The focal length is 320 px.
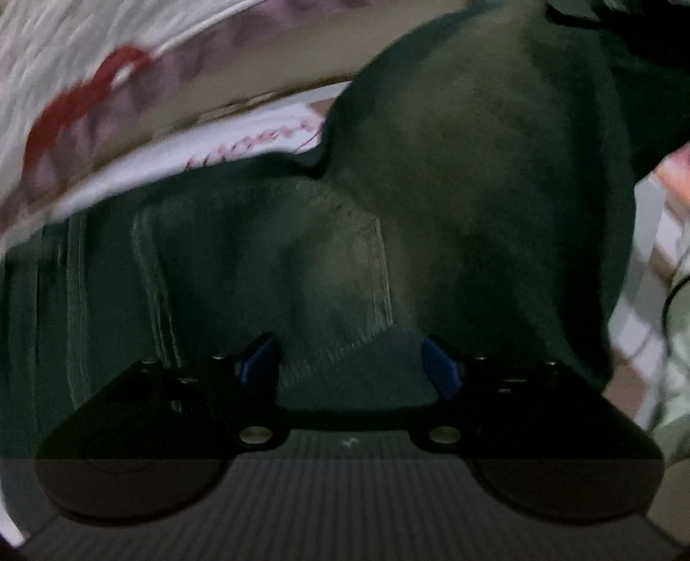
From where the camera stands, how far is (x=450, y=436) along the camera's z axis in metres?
0.06

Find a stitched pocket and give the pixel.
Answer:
(276, 268)

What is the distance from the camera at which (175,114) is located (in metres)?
0.29

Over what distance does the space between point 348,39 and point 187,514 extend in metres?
0.44

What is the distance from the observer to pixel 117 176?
0.24 metres

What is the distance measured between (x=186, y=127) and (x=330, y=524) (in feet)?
1.20

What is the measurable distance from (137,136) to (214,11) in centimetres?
15.8

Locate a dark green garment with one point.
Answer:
(453, 194)

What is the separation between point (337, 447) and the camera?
2.39 inches

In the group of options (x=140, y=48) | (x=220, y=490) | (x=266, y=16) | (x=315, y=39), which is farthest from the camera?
(x=315, y=39)

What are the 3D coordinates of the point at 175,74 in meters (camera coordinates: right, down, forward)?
(-0.178, -0.202, 0.251)

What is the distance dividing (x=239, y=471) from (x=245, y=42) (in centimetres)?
36.6

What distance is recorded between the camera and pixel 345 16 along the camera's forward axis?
0.29 meters

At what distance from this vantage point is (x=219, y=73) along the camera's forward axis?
28.2cm

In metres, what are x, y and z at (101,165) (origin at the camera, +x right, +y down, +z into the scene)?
(-0.265, -0.112, 0.256)

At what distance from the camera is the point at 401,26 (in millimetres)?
347

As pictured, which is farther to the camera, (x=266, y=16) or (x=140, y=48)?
(x=266, y=16)

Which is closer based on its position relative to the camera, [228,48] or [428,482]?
[428,482]

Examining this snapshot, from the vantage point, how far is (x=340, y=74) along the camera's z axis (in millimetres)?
371
